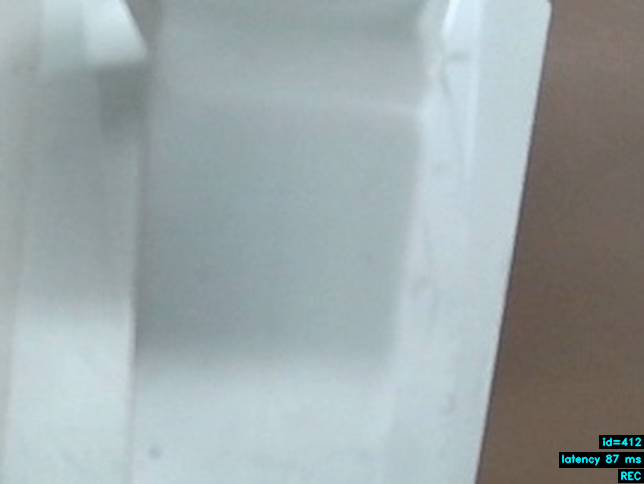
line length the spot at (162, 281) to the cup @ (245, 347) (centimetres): 1.2
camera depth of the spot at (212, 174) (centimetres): 9.3
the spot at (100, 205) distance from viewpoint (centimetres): 10.0
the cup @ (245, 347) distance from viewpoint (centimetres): 10.0
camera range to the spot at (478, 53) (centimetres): 10.8
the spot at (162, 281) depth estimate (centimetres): 9.7
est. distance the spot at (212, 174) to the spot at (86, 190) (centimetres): 1.6
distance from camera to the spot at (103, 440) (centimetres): 10.8
